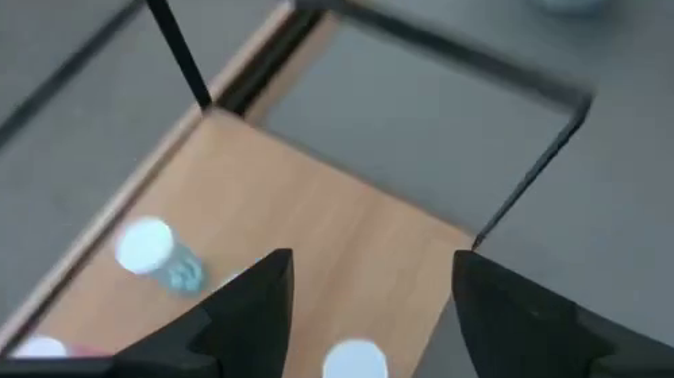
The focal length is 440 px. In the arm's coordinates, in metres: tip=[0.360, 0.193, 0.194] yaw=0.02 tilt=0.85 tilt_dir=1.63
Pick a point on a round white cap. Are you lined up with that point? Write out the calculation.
Round white cap: at (355, 365)
Going straight down, the gripper lands at: (367, 349)
Offset right in the picture ~ -0.006 m
Offset up in the picture ~ -0.008 m
Picture right, in the arm's axes = (cos(yaw), sin(yaw)) = (cos(0.02), sin(0.02)) = (1.000, 0.020)
Picture up, in the arm's axes = (-sin(yaw), cos(yaw)) = (-0.020, 1.000)
Move = offset right * picture right + offset up * picture up = -0.006 * (1.000, 0.020) + (-0.008) * (-0.020, 1.000) = (-0.006, -0.008) m
New position = tip + move = (0.360, 0.193) + (-0.006, -0.008) = (0.354, 0.185) m
Length of the move = sqrt((-0.006)**2 + (-0.008)**2) = 0.010 m
Lined up (within 0.02 m)? 0.010 < 0.02, so yes
